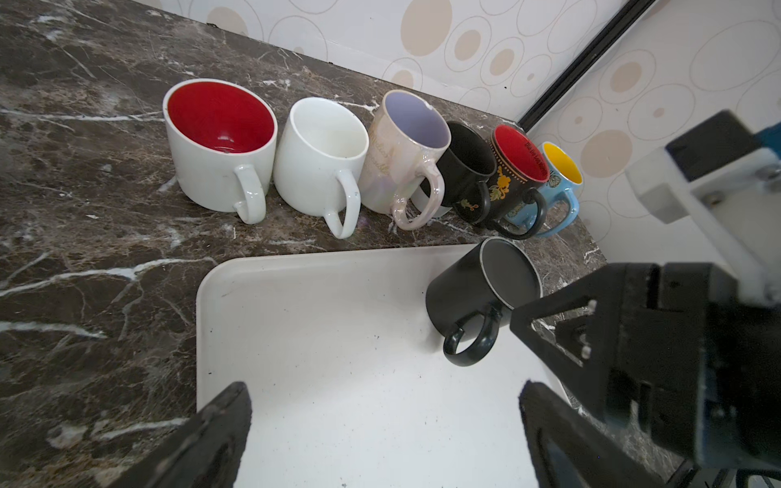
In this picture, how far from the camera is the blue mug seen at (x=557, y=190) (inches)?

about 16.7 inches

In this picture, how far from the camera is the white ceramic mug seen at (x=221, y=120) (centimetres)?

about 27.0 centimetres

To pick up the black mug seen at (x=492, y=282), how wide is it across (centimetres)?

about 7.4 centimetres

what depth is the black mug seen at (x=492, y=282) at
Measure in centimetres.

about 25.1 centimetres

